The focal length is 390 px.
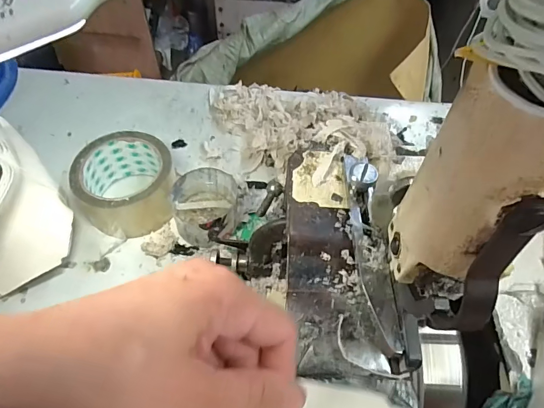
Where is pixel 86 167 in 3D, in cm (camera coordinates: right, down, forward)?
(-19.1, -3.8, 40.3)

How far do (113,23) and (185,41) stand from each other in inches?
10.79

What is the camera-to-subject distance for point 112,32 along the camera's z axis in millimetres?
1471

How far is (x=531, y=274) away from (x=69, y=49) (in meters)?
1.629

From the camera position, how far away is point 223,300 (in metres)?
0.161

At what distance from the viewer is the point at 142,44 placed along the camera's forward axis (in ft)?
4.997

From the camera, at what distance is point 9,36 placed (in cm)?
14.5

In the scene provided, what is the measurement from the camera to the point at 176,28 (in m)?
1.623

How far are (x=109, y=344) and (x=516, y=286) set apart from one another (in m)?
0.245

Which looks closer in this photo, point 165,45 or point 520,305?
point 520,305

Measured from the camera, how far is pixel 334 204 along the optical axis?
0.937 ft

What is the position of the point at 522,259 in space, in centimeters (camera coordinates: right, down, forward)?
(17.0, 3.8, 26.6)

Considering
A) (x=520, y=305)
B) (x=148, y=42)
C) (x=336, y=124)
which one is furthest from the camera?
(x=148, y=42)

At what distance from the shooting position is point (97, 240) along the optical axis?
0.403 m

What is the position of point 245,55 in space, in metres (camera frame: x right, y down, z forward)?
(-0.057, -0.326, 0.863)

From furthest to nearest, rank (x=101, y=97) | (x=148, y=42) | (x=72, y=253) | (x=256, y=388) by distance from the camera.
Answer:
(x=148, y=42), (x=101, y=97), (x=72, y=253), (x=256, y=388)

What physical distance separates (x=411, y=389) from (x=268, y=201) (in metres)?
0.171

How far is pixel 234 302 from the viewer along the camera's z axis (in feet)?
0.538

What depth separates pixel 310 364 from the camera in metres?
0.221

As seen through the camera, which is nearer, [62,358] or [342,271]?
[62,358]

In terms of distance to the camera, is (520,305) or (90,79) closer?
(520,305)

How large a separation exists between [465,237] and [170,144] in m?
0.415

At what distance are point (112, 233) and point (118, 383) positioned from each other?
0.296 m
